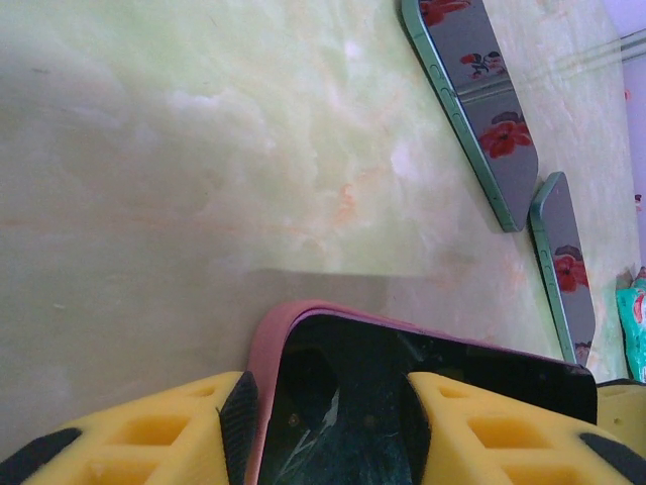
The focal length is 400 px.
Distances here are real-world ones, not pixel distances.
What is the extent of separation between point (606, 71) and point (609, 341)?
0.353 m

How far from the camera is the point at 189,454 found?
5.6cm

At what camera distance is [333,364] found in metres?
0.106

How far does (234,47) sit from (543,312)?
25.9 cm

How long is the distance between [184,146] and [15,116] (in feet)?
0.109

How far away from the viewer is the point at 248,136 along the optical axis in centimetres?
11.1

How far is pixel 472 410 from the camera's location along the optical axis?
0.070 metres

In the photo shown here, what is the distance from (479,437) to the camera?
69mm

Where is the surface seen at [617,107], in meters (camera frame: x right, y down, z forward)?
(0.418, -0.191, 0.557)

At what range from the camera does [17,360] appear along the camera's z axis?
0.071m

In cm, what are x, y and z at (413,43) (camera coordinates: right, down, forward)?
(4.1, -8.9, 17.8)

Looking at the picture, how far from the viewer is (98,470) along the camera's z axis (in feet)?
0.186

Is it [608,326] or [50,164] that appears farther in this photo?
[608,326]

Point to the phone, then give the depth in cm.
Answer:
[384, 405], 11.6 cm

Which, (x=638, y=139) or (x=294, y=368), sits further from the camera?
(x=638, y=139)

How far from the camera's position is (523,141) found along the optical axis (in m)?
0.240

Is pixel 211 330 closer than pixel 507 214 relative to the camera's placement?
Yes

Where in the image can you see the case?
(267, 345)

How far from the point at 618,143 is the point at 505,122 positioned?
17.55 inches
